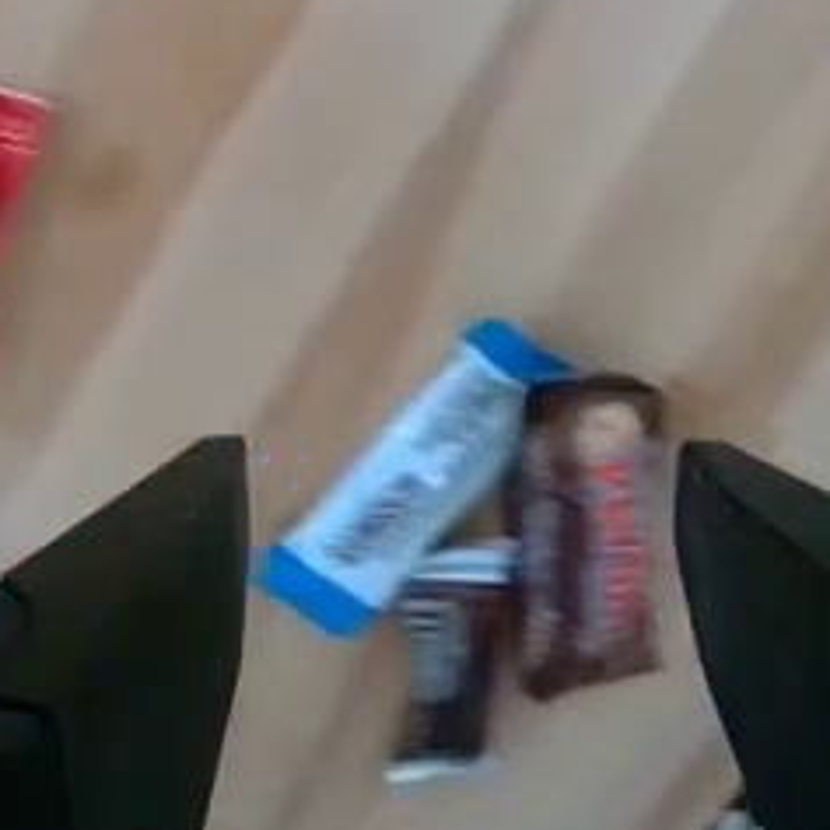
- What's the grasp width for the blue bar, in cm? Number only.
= 3.0
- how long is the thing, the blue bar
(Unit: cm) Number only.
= 9.4
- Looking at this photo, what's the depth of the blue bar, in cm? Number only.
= 29.4
